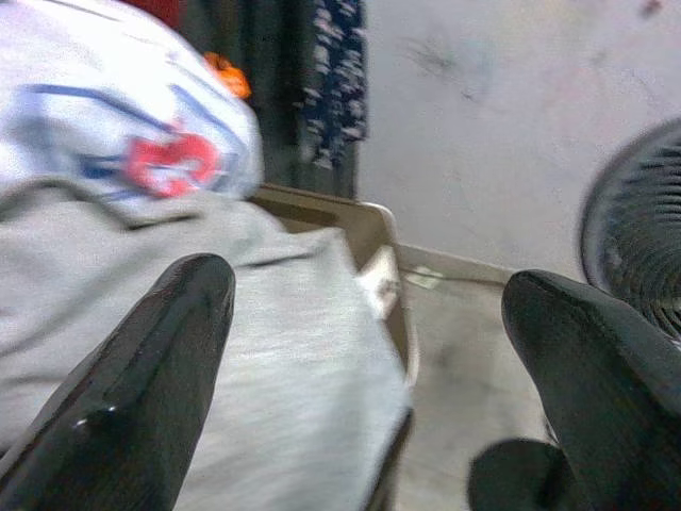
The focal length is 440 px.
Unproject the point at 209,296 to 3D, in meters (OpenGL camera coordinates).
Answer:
(-0.026, -0.008, -0.085)

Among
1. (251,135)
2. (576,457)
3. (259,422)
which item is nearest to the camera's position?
(576,457)

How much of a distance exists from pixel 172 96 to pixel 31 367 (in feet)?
0.803

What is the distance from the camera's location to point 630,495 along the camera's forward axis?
0.207ft

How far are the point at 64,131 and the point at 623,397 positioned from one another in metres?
0.301

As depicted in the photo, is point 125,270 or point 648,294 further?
point 648,294

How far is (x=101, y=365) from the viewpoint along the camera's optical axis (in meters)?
0.061

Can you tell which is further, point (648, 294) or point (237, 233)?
point (648, 294)

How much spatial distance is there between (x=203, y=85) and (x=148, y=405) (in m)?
0.388

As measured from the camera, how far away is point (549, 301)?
0.087 metres

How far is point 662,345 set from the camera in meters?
0.066

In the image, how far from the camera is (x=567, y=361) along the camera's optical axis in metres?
0.078

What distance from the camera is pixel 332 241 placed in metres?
0.323

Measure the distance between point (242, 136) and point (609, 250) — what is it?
0.418 m

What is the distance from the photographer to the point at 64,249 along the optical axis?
182 millimetres

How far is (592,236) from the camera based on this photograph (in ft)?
1.591

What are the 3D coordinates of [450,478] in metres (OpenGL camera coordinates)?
(0.225, -0.466, -0.913)

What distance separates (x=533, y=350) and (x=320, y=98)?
885mm

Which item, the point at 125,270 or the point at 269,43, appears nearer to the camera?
the point at 125,270

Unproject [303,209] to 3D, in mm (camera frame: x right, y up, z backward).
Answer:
(-39, 47, -426)

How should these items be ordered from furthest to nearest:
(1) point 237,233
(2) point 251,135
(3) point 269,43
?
(3) point 269,43 → (2) point 251,135 → (1) point 237,233

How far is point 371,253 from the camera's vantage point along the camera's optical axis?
397mm

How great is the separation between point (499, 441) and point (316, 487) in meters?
0.873
